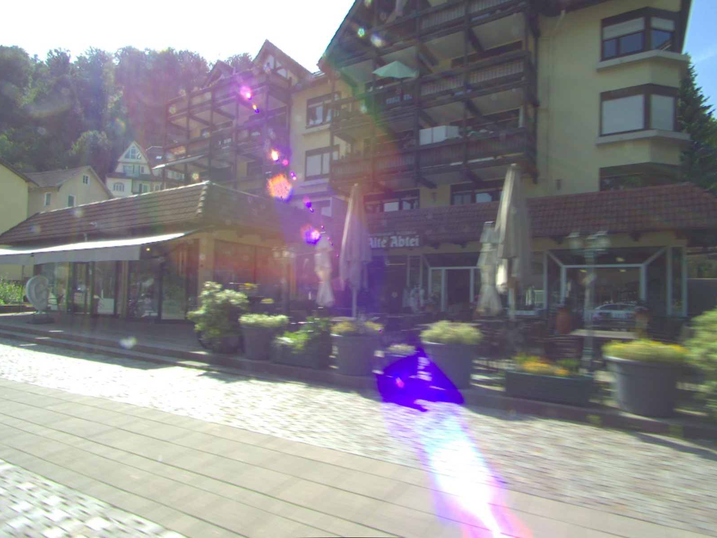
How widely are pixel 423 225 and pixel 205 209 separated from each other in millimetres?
7990

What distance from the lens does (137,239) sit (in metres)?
13.1

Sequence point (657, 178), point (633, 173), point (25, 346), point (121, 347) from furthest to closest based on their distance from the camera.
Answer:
1. point (657, 178)
2. point (633, 173)
3. point (25, 346)
4. point (121, 347)

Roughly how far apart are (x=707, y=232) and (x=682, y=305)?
3.27m

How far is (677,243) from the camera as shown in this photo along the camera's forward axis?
13284 mm

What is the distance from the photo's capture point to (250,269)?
16.3m

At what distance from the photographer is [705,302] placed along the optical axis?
1860cm

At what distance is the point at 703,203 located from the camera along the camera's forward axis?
12.4 m

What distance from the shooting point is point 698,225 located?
470 inches

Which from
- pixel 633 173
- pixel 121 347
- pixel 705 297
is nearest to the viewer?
pixel 121 347

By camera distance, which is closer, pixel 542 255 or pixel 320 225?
pixel 542 255

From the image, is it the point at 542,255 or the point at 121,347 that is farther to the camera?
the point at 542,255

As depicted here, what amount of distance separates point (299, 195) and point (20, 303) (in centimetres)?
1437

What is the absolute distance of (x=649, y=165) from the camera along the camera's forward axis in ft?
51.6

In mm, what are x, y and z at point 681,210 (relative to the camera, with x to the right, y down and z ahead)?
(9045, -1571, 12575)

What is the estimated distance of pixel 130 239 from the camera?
13.5m

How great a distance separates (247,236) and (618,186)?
13491 mm

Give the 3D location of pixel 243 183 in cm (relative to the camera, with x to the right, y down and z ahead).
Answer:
(-623, -442, 2371)

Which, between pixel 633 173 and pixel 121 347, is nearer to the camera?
pixel 121 347

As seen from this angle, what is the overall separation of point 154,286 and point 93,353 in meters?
6.54

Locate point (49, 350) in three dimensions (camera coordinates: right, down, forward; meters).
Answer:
(-7.40, 1.87, 10.32)

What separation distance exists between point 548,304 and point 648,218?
12.6 ft

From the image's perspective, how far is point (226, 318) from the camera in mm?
8729
